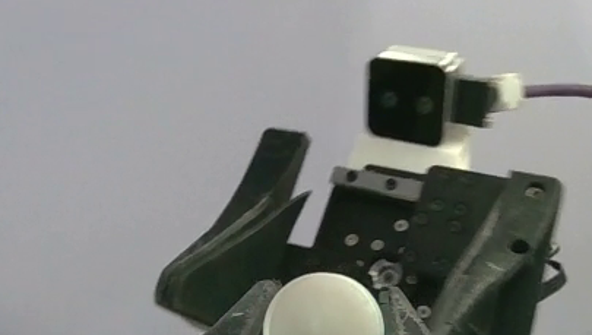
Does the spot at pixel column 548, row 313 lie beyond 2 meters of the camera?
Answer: no
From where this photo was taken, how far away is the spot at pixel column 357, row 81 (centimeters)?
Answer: 81.0 centimeters
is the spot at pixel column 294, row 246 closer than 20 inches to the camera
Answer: yes
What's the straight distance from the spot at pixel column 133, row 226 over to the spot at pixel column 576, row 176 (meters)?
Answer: 0.583 meters
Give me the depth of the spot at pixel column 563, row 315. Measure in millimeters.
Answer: 825 millimeters
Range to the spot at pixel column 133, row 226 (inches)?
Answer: 32.4 inches
